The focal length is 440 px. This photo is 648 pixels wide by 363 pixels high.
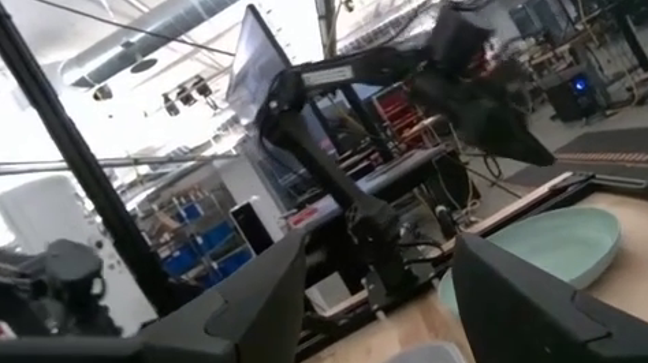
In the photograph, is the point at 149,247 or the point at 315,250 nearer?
the point at 149,247

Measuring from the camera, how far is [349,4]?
456.4 cm

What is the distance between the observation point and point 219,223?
15.561 ft

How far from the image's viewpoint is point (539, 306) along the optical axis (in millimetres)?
66

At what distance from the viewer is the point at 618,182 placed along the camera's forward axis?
679mm

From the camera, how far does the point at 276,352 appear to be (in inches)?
3.02

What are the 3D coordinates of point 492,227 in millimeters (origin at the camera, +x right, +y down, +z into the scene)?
(320, 86, 815)

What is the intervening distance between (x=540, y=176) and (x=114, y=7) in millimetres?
3849

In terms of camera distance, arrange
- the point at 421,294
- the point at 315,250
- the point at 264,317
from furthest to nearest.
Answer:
the point at 315,250
the point at 421,294
the point at 264,317

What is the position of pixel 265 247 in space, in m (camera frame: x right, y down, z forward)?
(-0.284, 0.327, 2.178)

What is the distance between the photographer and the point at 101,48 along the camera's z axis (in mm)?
3869

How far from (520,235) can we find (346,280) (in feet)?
2.109

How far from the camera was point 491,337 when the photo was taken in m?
0.082

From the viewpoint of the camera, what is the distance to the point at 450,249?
0.831 metres

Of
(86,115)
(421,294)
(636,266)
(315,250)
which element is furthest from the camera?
(86,115)

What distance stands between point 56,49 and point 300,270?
433.7 cm

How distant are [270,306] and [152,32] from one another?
4337 millimetres

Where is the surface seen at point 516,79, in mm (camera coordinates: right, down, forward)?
(246, -130, 547)

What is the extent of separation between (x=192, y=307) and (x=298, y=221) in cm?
132.2

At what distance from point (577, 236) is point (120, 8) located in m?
4.026

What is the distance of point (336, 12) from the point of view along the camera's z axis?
14.380ft

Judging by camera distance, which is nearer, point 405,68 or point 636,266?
point 636,266

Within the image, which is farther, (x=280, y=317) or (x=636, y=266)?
(x=636, y=266)
